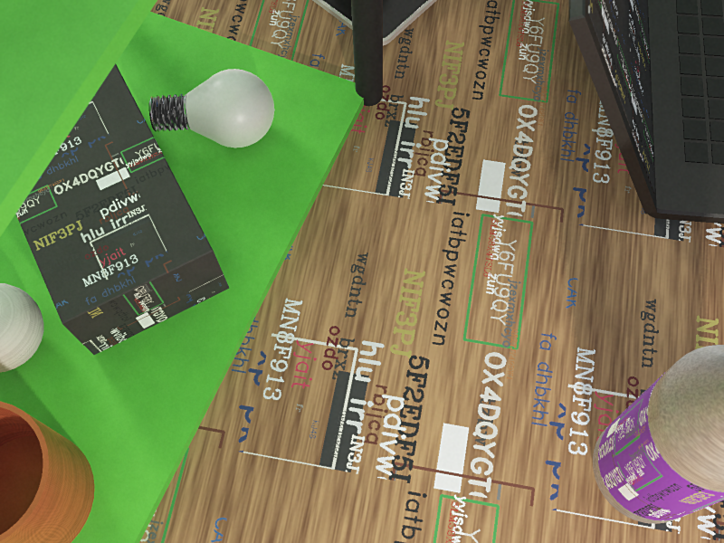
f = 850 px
20 cm: is the box near x=116, y=227 farther than that from the camera? (Y/N)
Y
What's the spatial distance between the box near x=116, y=227 and the bulb near x=219, y=109? Measure in centimetres.
11.1 cm
Which is nearer to the camera, would you say: pixel x=57, y=107 or the bulb near x=219, y=109?
Pixel x=57, y=107
With pixel x=37, y=452 as zero, what's the depth of pixel x=136, y=91? Measure in centimetres.
11.2 cm
Length of the straight line joining pixel x=636, y=2 and pixel x=379, y=57? Measure in centimetres.
18.5 cm
